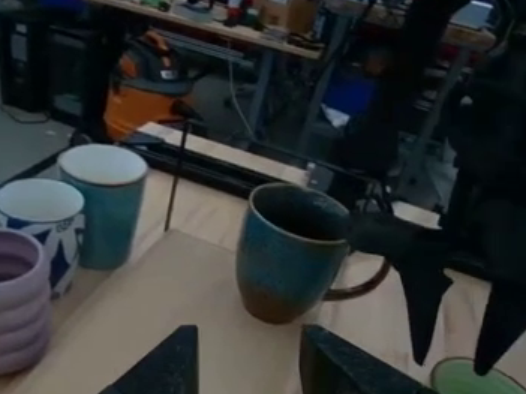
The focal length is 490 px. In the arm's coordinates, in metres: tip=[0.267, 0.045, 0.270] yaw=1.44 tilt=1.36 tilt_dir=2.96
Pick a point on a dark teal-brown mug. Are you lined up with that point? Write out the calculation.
Dark teal-brown mug: at (288, 250)
Where the gripper would land if lowered vertically: below the picture
Error right in the picture ≈ 0.081 m
Error up in the picture ≈ 0.274 m
Picture right, in the arm's axes = (cos(yaw), sin(yaw)) = (cos(1.44), sin(1.44)) = (0.130, 0.991)
Picture up, in the arm's axes = (-sin(yaw), cos(yaw)) = (-0.991, 0.130)
Move = error right · picture right + error up · picture up = 0.081 · (0.130, 0.991) + 0.274 · (-0.991, 0.130) = (-0.261, 0.116) m
Goal = tip + move = (0.267, 0.045) + (-0.261, 0.116) = (0.006, 0.161) m
Length of the move = √((-0.261)² + 0.116²) = 0.286 m
Lined up (within 0.02 m)? 0.286 ≥ 0.02, so no
